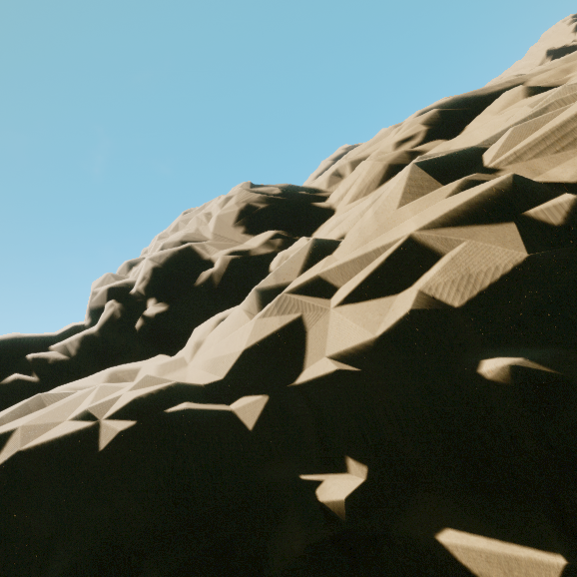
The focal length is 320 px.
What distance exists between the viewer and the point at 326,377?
350 cm

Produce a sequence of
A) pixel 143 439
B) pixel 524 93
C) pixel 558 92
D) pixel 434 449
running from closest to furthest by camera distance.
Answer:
pixel 434 449 → pixel 143 439 → pixel 558 92 → pixel 524 93

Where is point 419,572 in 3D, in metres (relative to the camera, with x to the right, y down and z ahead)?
(1.10, 2.39, 2.72)

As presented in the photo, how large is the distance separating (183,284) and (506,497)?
907cm

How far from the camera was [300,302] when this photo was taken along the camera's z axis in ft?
13.7

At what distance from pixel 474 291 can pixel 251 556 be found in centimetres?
359

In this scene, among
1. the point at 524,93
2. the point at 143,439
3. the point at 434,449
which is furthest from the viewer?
the point at 524,93

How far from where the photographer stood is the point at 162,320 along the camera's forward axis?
366 inches

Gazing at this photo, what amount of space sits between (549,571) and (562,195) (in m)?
2.89

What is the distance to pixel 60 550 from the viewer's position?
3.07 m

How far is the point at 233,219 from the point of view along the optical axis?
12440 millimetres

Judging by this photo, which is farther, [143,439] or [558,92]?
[558,92]

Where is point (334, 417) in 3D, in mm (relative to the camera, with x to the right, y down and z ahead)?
(521, 1453, 3616)

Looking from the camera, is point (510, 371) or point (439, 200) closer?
point (510, 371)

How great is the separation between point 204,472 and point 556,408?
132 inches

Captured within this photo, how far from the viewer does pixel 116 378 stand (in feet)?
20.3

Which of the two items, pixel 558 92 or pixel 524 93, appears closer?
pixel 558 92

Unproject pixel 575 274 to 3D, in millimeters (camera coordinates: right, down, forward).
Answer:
(2357, -121, 2617)

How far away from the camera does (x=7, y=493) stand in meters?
3.34

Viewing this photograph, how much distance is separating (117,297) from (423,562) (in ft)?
36.3

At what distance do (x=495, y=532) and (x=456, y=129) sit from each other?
10.7 m

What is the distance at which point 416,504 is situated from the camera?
306 cm

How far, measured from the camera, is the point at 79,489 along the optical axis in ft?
10.5
